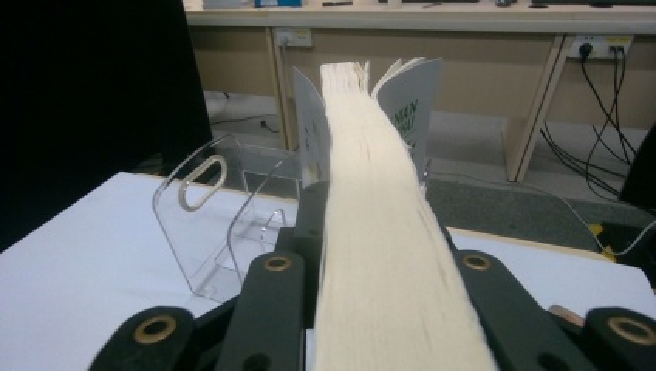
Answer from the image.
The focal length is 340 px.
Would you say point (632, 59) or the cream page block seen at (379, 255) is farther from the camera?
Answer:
point (632, 59)
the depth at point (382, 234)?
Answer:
0.08 meters
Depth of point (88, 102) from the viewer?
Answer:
1.35 meters
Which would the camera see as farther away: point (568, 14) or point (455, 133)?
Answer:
point (455, 133)
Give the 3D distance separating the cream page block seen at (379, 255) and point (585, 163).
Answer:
2.09 meters
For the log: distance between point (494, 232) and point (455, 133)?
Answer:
0.86 meters
